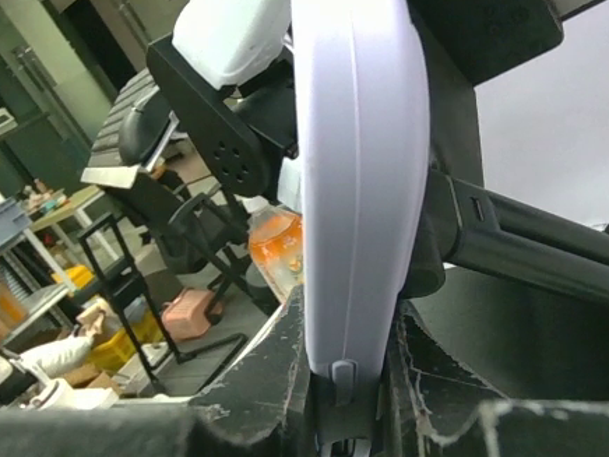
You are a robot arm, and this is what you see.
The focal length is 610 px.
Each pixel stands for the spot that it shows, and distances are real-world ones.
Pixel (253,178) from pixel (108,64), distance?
Around 540 centimetres.
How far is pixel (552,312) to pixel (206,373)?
Around 268 centimetres.
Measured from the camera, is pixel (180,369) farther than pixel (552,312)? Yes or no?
Yes.
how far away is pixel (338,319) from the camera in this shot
Around 9 centimetres.
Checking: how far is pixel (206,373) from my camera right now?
Around 276 centimetres.
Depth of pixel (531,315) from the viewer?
Around 21 centimetres.
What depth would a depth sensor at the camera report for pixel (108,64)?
Around 539 centimetres.
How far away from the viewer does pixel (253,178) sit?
Around 43 centimetres.
